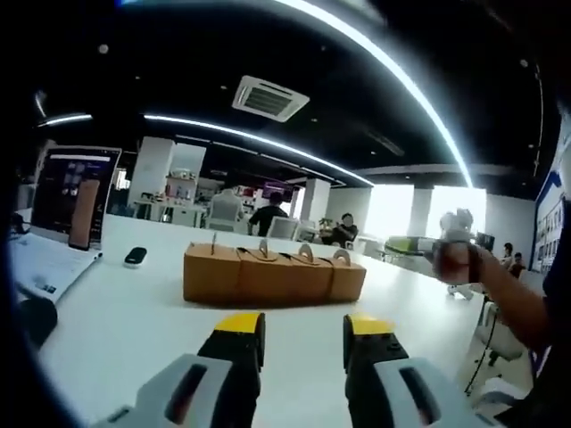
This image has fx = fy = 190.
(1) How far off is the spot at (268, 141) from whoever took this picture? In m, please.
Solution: About 3.857 m
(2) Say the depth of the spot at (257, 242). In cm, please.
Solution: About 99.0 cm
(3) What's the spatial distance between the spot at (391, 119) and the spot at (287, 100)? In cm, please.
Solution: About 160.3 cm
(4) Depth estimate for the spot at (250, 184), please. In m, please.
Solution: About 5.787 m
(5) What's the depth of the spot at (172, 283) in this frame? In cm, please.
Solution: About 29.7 cm
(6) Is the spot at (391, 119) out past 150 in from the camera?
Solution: No
